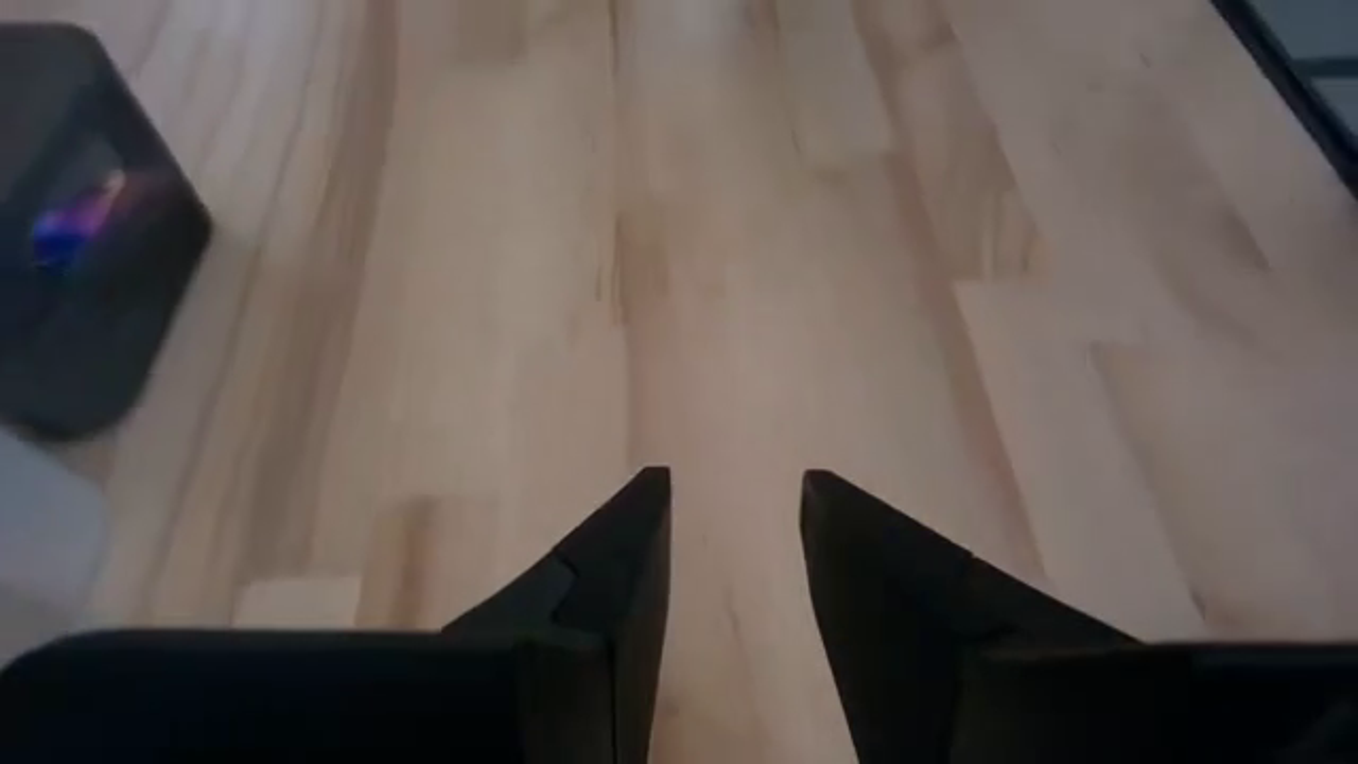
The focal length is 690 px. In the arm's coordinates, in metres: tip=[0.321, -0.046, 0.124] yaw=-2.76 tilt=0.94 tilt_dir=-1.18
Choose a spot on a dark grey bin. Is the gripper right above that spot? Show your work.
Dark grey bin: pixel (77, 253)
Spot straight below the gripper: (724, 675)
Gap right in the picture ≈ -0.220 m
Gap up in the picture ≈ 0.124 m
Picture right, in the arm's axes = (cos(yaw), sin(yaw)) = (cos(-2.76), sin(-2.76)) = (-0.928, -0.372)
Picture up, in the arm's axes = (-sin(yaw), cos(yaw)) = (0.372, -0.928)
Move = gap right × picture right + gap up × picture up = -0.220 × (-0.928, -0.372) + 0.124 × (0.372, -0.928) = (0.250, -0.033) m
New position = tip + move = (0.321, -0.046) + (0.250, -0.033) = (0.571, -0.079) m
Length of the move = √(0.250² + (-0.033)²) = 0.252 m
Lined up (within 0.02 m)? 0.252 ≥ 0.02, so no
